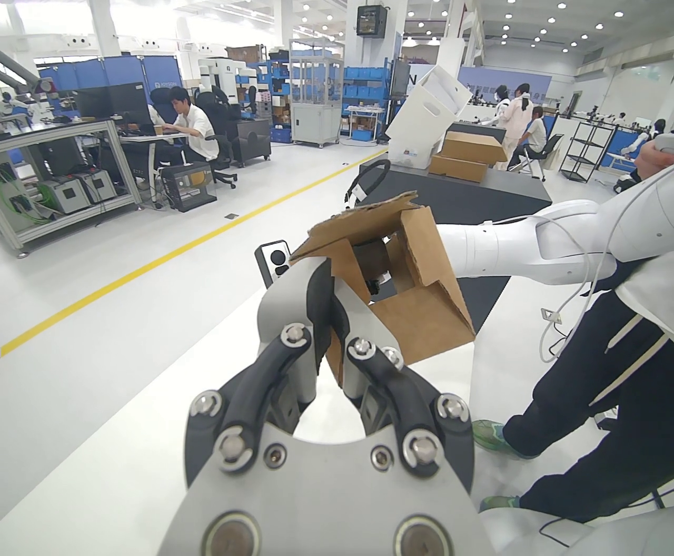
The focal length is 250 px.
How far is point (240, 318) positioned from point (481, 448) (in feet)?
3.789

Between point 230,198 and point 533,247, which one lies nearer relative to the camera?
point 533,247

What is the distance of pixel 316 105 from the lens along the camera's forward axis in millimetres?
5385

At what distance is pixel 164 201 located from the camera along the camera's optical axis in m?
2.790

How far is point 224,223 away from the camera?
8.335ft

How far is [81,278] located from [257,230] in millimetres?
1415

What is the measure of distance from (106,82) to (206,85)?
3.748m

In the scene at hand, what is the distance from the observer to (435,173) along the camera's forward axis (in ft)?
3.393

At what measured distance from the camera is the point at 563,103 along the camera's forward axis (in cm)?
518.3

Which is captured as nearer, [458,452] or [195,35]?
[458,452]

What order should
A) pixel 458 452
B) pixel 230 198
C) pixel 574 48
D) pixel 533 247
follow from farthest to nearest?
pixel 574 48 > pixel 230 198 > pixel 533 247 > pixel 458 452

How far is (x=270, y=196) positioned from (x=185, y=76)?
218.88 inches

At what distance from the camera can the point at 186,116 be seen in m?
2.647

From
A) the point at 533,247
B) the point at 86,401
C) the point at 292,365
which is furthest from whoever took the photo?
the point at 86,401

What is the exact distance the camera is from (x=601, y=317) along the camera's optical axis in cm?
54.9

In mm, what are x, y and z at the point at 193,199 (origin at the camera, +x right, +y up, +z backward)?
(-1527, 925, -2794)

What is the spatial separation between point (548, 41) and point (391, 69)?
359.4 centimetres

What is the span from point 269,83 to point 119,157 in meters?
5.491

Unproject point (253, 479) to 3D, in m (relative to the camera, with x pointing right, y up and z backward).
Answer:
(-0.018, -0.047, -0.057)

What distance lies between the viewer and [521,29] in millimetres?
5081

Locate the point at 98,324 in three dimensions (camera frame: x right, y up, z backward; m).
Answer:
(-1.406, -0.265, -1.465)

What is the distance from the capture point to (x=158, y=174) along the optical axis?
262.2 cm

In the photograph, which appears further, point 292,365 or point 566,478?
point 566,478
